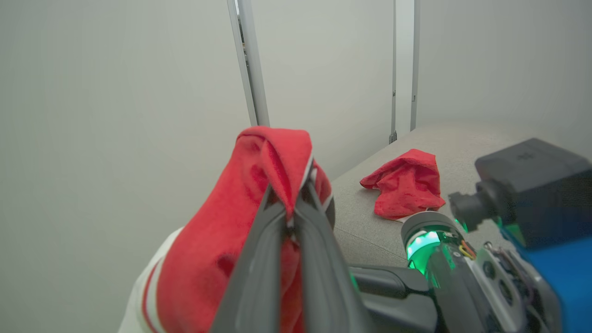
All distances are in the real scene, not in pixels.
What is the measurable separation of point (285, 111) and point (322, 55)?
0.303 metres

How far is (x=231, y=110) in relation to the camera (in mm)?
679

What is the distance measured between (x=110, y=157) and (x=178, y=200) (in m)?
0.192

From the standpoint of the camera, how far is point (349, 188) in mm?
625

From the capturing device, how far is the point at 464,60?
3.360ft

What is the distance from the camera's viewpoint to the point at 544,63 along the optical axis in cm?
82.7

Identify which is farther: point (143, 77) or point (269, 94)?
point (269, 94)

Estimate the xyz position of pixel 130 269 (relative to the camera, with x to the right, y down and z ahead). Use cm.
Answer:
(-41.3, 27.4, 54.2)

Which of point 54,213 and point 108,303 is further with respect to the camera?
point 108,303

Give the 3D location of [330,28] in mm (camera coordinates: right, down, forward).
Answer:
(142, -539, 922)

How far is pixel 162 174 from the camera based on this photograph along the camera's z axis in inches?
22.28

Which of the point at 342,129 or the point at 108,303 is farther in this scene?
the point at 342,129

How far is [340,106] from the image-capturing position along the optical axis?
1.072 m

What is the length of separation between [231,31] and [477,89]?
1.100m

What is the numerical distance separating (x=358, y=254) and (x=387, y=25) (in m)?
1.295

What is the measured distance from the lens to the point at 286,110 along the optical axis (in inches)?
32.69

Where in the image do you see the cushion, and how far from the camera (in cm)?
(365, 231), 47.8 cm

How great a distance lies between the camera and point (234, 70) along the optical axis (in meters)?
0.664
